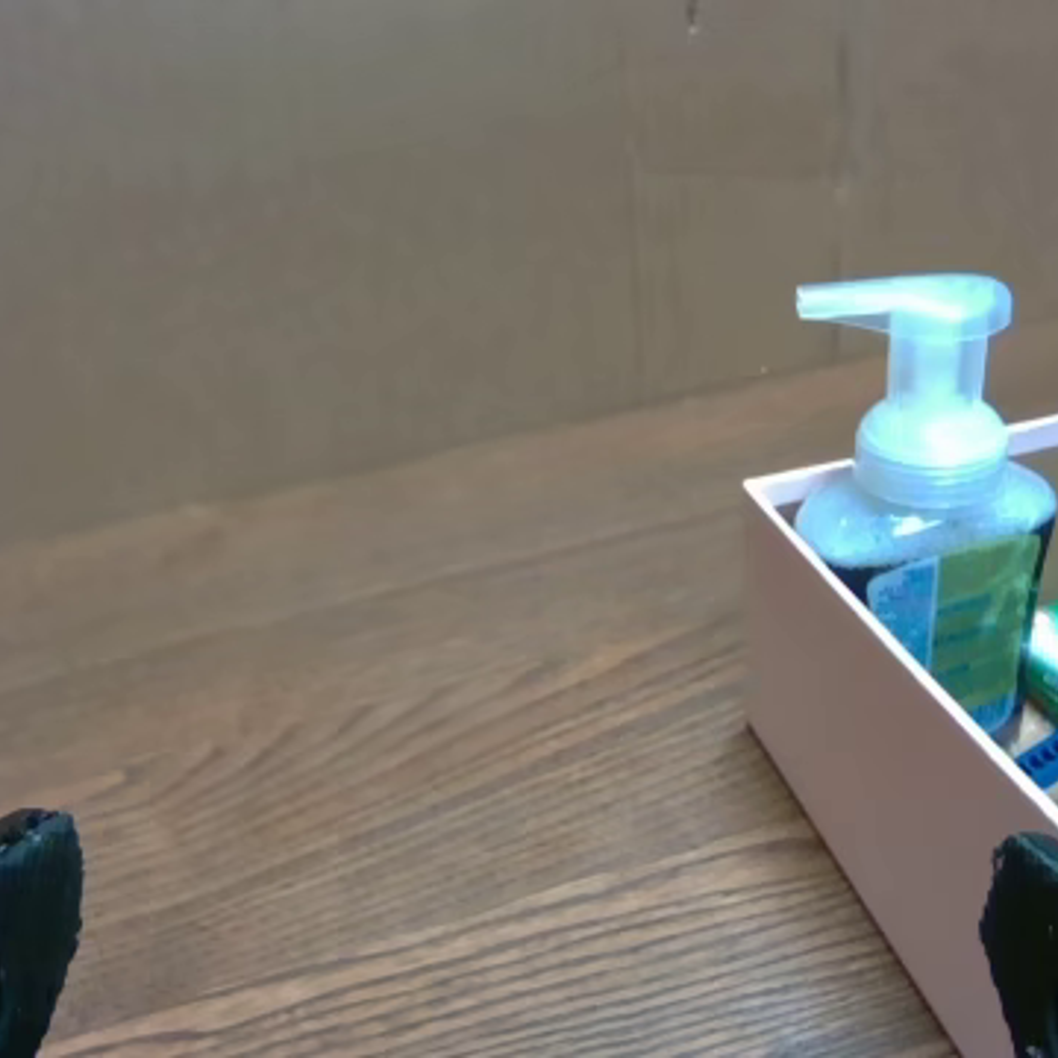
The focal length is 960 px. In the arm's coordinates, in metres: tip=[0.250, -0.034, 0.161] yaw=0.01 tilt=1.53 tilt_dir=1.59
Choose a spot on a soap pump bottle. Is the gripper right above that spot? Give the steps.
Soap pump bottle: at (927, 524)
Spot straight below the gripper: below the picture
Offset right in the picture: about 0.110 m
Offset up in the picture: about 0.178 m
Picture right, in the arm's axes = (cos(yaw), sin(yaw)) = (cos(0.01), sin(0.01)) = (1.000, 0.010)
Picture up, in the arm's axes = (-sin(yaw), cos(yaw)) = (-0.010, 1.000)
Move = offset right * picture right + offset up * picture up = 0.110 * (1.000, 0.010) + 0.178 * (-0.010, 1.000) = (0.108, 0.179) m
Target = tip + move = (0.250, -0.034) + (0.108, 0.179) = (0.358, 0.145) m
Distance to move = sqrt(0.108^2 + 0.179^2) = 0.209 m
Lined up (within 0.02 m)? 0.209 >= 0.02, so no
